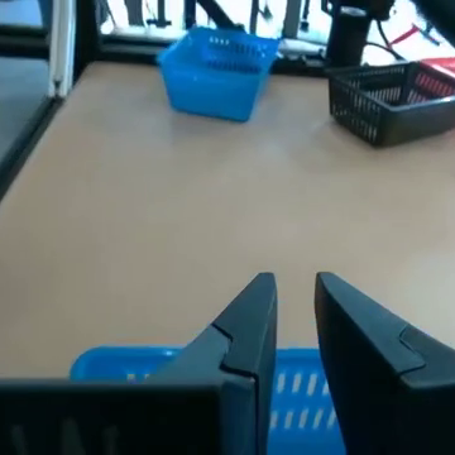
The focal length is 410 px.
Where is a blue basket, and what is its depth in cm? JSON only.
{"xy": [199, 84], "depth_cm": 43.9}
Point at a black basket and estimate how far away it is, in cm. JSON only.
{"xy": [376, 105], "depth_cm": 42.7}
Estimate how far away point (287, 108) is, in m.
0.516
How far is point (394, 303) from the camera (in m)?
0.286
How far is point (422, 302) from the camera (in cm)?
29.0
